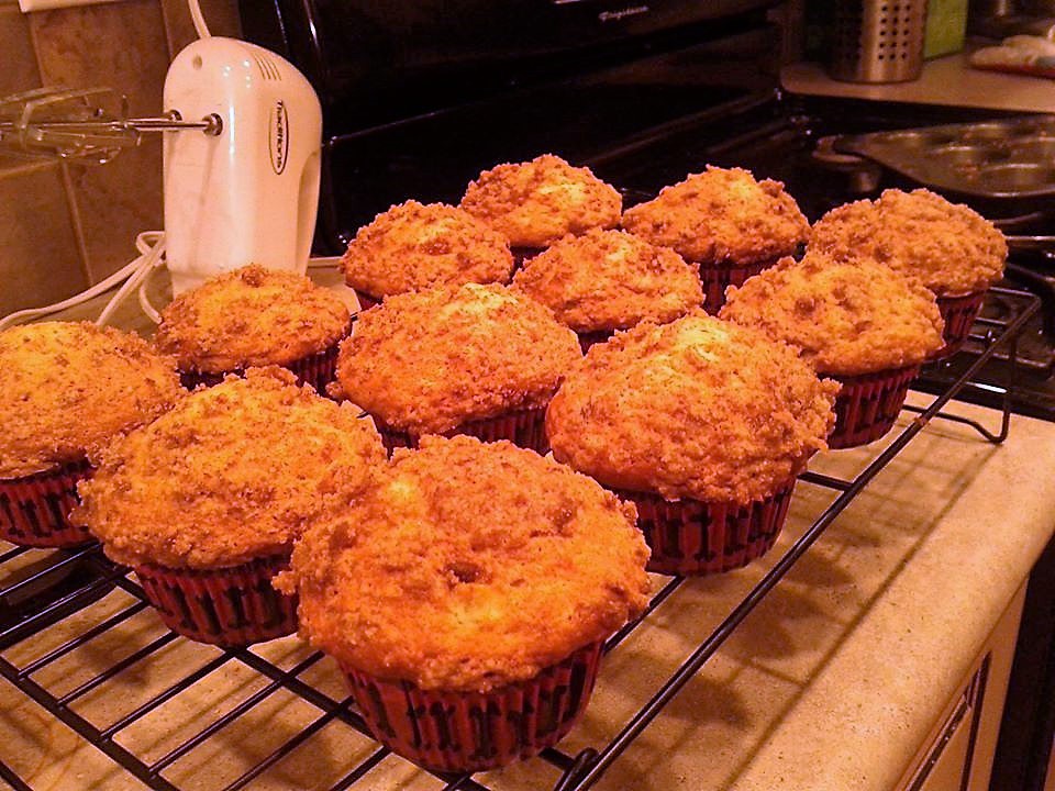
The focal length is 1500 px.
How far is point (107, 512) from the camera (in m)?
0.40
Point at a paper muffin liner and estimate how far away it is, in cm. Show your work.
Position in the image: (477, 714)
Edge pixels: (369, 727), (587, 701)
Size in the image = sqrt((587 - 369)^2 + (727 - 701)^2) = 220 px
Real size ≈ 5.3 cm
Distance from the camera = focal length * real size / size in the image = 1500 * 5.3 / 220 = 36.1 cm
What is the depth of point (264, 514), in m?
0.39
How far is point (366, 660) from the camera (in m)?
0.35
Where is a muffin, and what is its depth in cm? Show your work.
Position in the image: (473, 598)
Edge pixels: (341, 664), (631, 519)
Size in the image = sqrt((631 - 341)^2 + (664 - 519)^2) = 324 px
Real size ≈ 7.9 cm
Distance from the camera = focal length * real size / size in the image = 1500 * 7.9 / 324 = 36.6 cm
